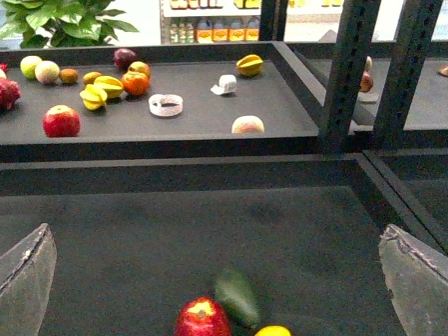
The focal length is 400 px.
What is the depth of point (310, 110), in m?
1.115
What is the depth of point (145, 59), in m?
1.511
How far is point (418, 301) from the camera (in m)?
0.084
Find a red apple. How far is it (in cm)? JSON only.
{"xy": [202, 327], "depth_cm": 49.8}
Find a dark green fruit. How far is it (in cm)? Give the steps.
Position in the image: (235, 295)
Opposite edges: (219, 274), (258, 322)
Apparent size = sqrt((258 - 219)^2 + (322 - 274)^2) = 62 px
True size ≈ 8.5 cm
Depth = focal length * true size / apparent size = 400 * 8.5 / 62 = 54.8 cm
